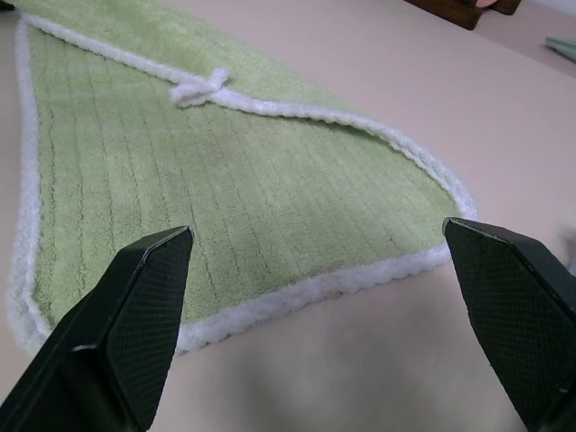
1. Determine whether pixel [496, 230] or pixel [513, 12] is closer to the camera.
Pixel [496, 230]
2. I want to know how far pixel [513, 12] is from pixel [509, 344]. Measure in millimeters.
548 millimetres
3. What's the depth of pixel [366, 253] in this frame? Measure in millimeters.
174 millimetres
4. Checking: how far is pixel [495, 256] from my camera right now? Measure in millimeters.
78 millimetres
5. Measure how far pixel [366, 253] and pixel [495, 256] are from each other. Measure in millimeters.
96 millimetres
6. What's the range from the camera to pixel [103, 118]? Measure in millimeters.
216 millimetres
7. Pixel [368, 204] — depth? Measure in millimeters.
196 millimetres
